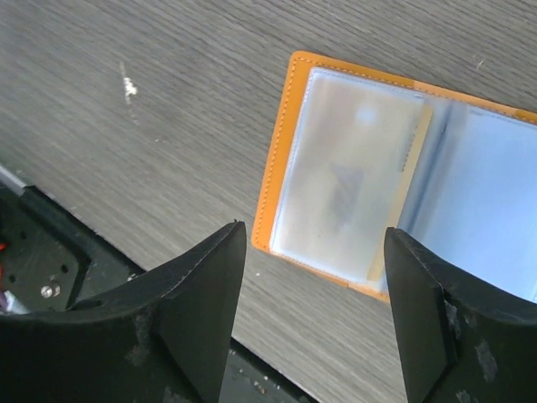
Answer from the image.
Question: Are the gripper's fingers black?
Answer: Yes, the gripper's fingers are black.

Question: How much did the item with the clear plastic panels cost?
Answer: Can't tell from the photo

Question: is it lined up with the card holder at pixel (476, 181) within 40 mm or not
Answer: Nope.

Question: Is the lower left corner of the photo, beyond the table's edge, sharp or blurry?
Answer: Blurry

